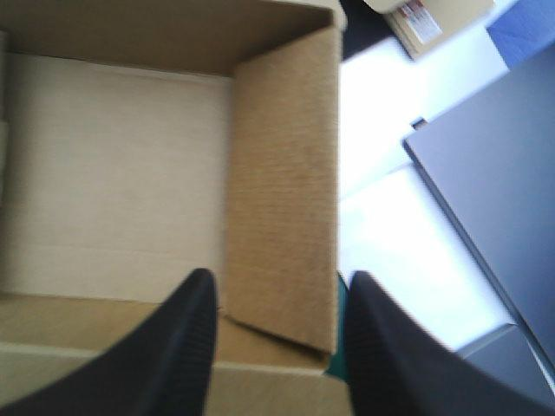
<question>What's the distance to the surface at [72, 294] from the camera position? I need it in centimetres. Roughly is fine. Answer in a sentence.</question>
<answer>The depth of the surface at [72, 294] is 31 cm.</answer>
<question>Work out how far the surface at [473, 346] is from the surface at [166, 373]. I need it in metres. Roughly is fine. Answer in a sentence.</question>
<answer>Taking depth into account, the surface at [473, 346] and the surface at [166, 373] are 0.43 m apart.</answer>
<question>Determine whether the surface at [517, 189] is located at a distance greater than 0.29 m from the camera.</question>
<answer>yes</answer>
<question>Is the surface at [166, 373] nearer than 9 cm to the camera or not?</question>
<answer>yes</answer>
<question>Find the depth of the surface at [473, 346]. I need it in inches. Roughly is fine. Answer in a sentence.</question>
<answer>The estimated depth of the surface at [473, 346] from the camera is 17 in.</answer>
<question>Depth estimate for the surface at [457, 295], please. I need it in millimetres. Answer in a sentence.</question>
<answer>The camera sees the surface at [457, 295] at a depth of 437 mm.</answer>
